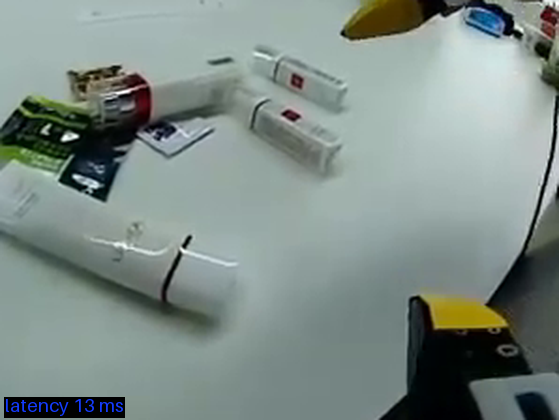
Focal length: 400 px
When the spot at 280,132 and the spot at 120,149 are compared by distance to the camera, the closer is the spot at 120,149.
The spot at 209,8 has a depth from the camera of 60.4 centimetres.
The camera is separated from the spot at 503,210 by 39.1 centimetres.
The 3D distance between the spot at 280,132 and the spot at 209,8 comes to 38.2 centimetres.
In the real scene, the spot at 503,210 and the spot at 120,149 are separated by 39.7 centimetres, point to point.
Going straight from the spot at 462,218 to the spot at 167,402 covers 30.4 centimetres.
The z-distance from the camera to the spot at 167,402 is 18.9 centimetres.
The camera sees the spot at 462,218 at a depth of 36.3 centimetres.
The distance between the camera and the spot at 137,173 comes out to 29.7 centimetres.
